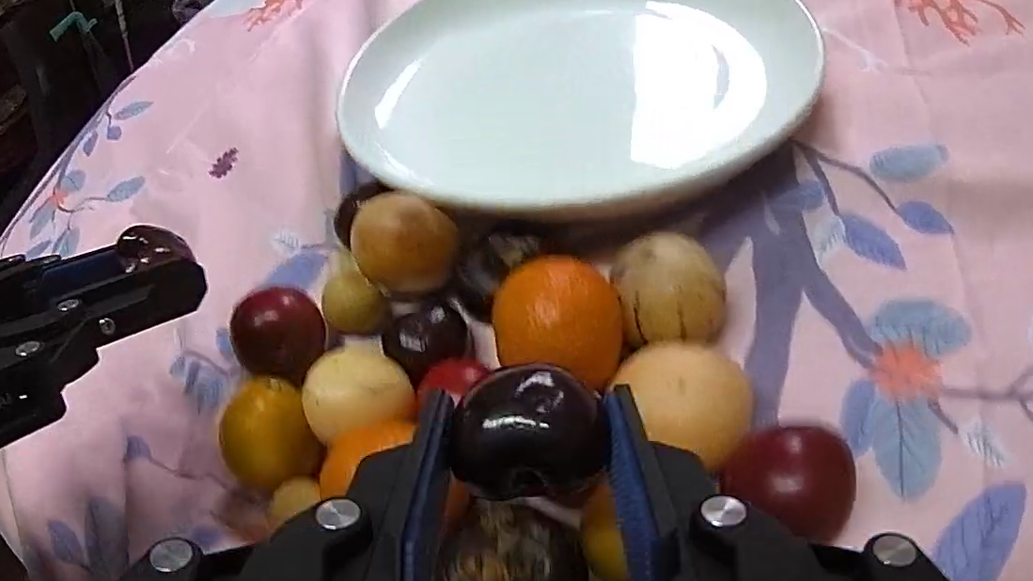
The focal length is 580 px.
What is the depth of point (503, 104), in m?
0.30
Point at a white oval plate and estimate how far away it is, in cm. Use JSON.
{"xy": [600, 78], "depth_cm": 30.3}
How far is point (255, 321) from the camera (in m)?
0.21
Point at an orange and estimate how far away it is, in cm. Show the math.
Pixel: (558, 311)
Edges: (495, 299), (622, 334)
Size in pixels = sqrt((622 - 495)^2 + (334 - 299)^2) = 132 px
Physical size ≈ 4.2 cm
Distance = focal length * physical size / size in pixels = 580 * 4.2 / 132 = 18.5 cm
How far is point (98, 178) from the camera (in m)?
0.39
